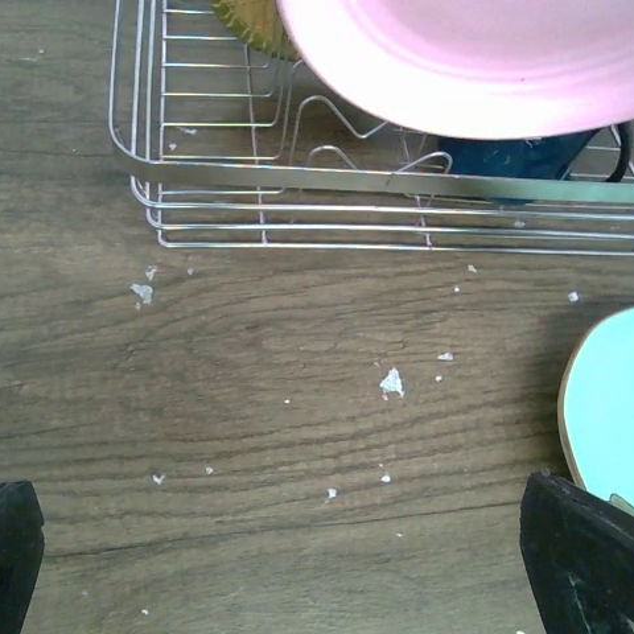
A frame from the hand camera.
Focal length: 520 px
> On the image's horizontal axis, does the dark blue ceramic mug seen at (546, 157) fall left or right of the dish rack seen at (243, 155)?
right
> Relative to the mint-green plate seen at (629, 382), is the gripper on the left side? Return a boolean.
true
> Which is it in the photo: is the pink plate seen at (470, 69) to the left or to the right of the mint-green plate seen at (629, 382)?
left
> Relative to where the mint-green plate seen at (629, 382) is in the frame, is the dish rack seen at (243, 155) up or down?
up
